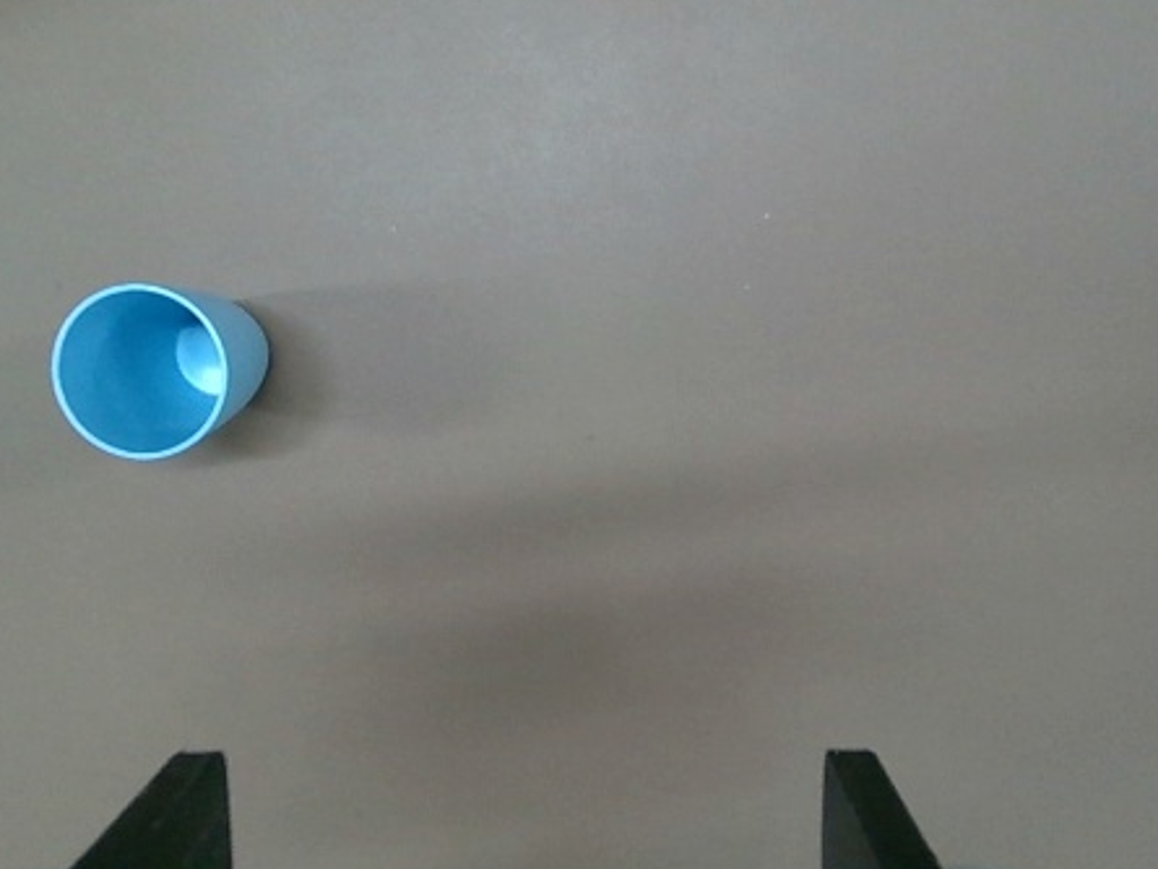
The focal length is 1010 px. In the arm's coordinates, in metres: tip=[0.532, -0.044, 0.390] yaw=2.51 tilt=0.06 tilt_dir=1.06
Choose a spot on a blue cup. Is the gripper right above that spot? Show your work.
Blue cup: at (160, 365)
Where the gripper would land: (570, 393)
Error right in the picture ~ -0.222 m
Error up in the picture ~ 0.022 m
Picture right, in the arm's axes = (cos(yaw), sin(yaw)) = (cos(2.51), sin(2.51)) = (-0.807, 0.590)
Picture up, in the arm's axes = (-sin(yaw), cos(yaw)) = (-0.590, -0.807)
Move = error right * picture right + error up * picture up = -0.222 * (-0.807, 0.590) + 0.022 * (-0.590, -0.807) = (0.166, -0.149) m
Goal = tip + move = (0.532, -0.044) + (0.166, -0.149) = (0.698, -0.193) m
Distance to move = sqrt(0.166**2 + (-0.149)**2) = 0.223 m
Lined up (within 0.02 m)? 0.223 >= 0.02, so no
